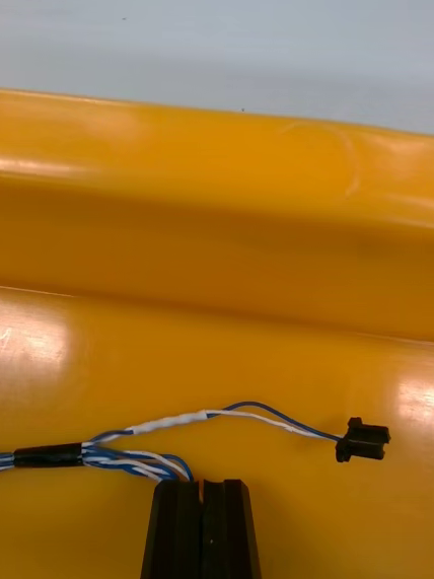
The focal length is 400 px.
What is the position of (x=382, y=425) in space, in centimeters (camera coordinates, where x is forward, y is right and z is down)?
(11.2, 4.6, 3.8)

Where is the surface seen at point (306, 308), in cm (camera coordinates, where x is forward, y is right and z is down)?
(10.1, 2.2, 0.5)

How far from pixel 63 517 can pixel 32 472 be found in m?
0.015

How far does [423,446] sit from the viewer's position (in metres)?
0.111

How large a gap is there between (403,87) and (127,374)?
13.1 cm

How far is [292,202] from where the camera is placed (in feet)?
0.190

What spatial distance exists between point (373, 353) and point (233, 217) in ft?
0.246

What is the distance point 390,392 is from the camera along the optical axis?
0.114 metres

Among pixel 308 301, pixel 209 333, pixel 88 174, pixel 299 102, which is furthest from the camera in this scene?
pixel 299 102

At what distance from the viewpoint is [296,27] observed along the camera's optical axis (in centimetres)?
14.4

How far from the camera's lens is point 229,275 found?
3.35 inches

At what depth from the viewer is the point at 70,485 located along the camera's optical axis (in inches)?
4.19

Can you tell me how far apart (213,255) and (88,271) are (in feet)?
0.115

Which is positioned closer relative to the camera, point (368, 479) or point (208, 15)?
point (368, 479)

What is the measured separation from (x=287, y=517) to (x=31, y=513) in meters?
0.069

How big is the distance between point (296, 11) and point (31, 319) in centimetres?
14.0

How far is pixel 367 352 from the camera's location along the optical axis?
0.116 metres

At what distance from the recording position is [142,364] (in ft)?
0.374

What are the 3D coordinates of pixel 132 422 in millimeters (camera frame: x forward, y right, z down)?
(111, -24, 37)

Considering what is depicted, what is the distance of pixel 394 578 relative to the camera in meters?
0.104

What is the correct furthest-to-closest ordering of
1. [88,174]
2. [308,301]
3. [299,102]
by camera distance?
[299,102], [308,301], [88,174]

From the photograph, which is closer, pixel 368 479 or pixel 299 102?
pixel 368 479
